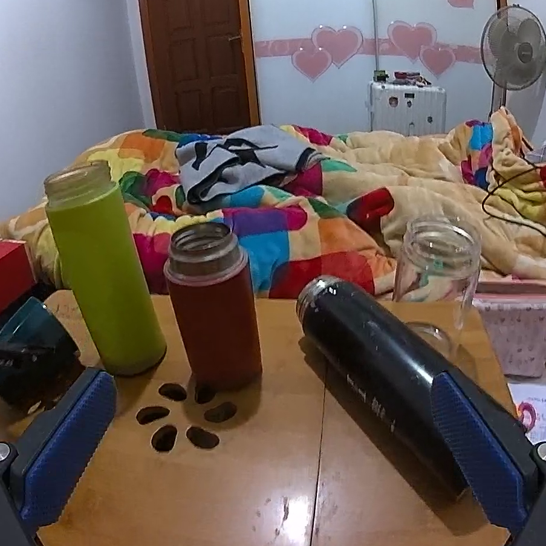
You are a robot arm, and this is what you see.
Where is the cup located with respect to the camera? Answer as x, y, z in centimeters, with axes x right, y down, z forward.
[-19.8, 5.5, 26.6]
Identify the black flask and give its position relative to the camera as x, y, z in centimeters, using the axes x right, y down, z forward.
[7.0, 7.5, 23.3]
